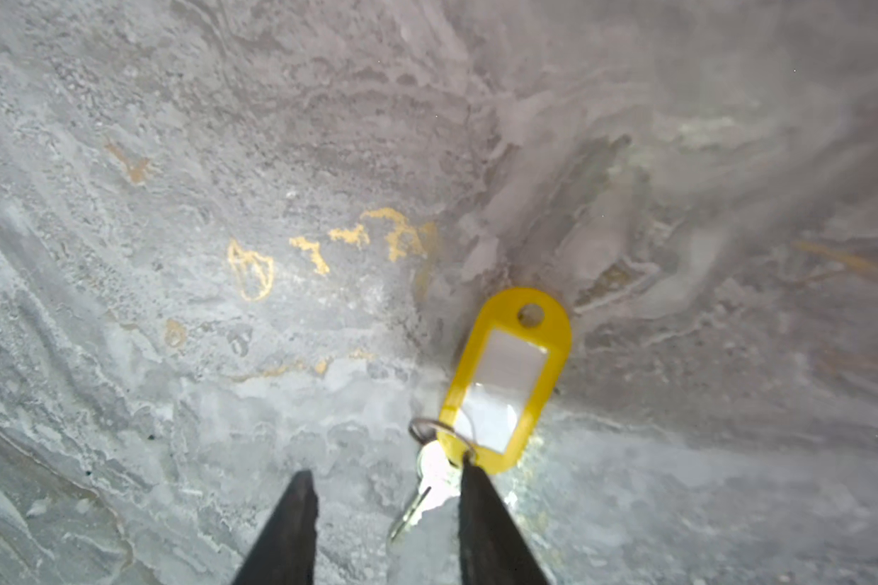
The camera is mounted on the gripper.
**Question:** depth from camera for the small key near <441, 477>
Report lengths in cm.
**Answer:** About 13.1cm.

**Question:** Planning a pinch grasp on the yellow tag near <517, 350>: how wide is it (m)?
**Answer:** About 0.022m.

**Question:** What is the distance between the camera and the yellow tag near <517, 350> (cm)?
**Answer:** About 11.4cm.

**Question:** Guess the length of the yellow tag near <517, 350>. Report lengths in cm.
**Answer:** About 4.2cm.

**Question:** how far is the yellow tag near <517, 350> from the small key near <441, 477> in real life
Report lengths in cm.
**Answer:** About 4.4cm.

